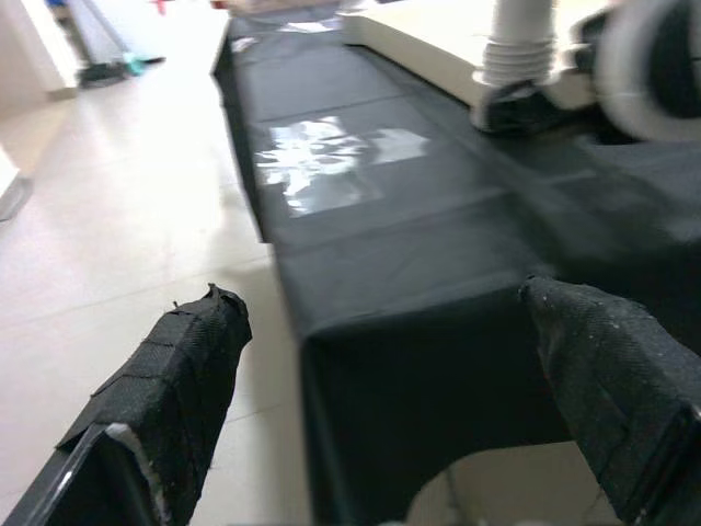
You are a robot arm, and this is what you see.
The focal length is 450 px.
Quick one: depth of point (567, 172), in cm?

Estimated at 27.6 centimetres.

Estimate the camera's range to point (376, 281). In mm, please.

It's roughly 216 millimetres from the lens.

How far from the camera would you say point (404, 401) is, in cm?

Point (404, 401) sits about 21.4 centimetres away.

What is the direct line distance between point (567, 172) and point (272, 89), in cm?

Just about 31.5 centimetres.

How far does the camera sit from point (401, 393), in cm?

That's 21.2 centimetres.

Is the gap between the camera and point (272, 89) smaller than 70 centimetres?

Yes

